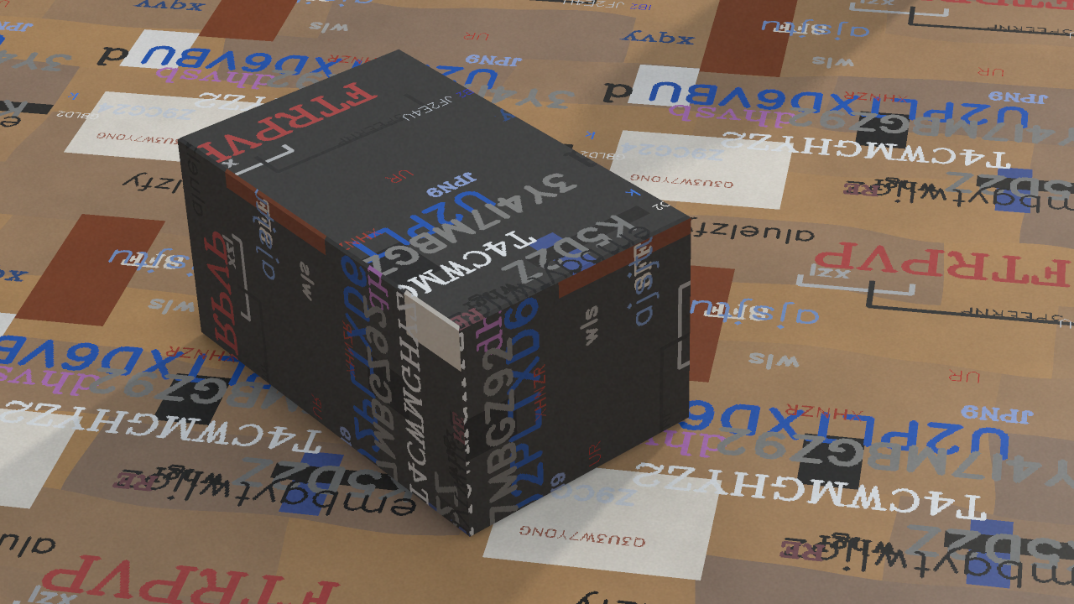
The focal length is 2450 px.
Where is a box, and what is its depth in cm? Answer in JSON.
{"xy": [440, 283], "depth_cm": 63.8}
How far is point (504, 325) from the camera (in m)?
0.63
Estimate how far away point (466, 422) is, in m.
0.64
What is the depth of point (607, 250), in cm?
64.9
